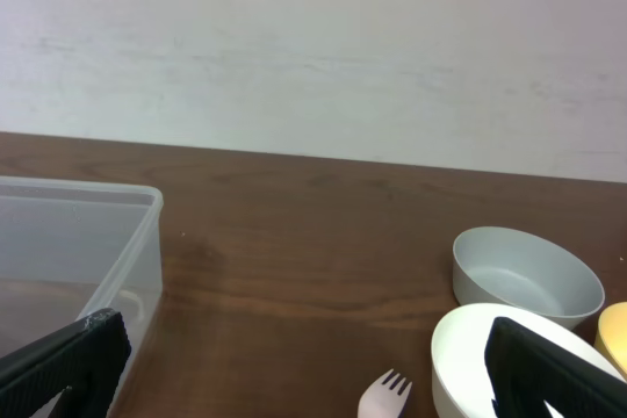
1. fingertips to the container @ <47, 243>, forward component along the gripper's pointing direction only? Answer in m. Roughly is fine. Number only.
0.21
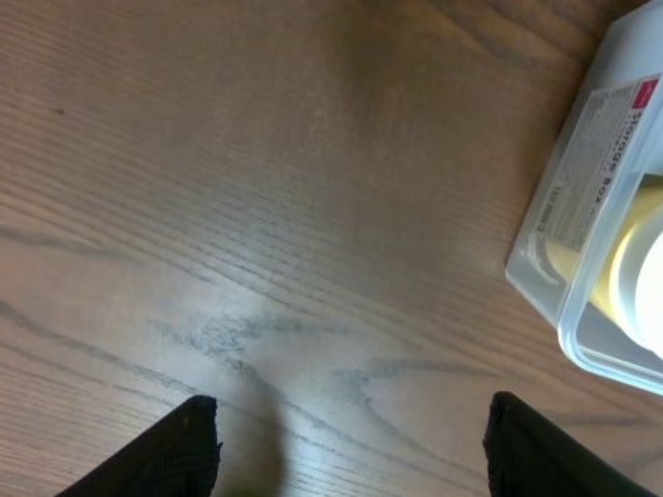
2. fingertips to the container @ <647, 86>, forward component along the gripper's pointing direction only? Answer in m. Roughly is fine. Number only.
0.13
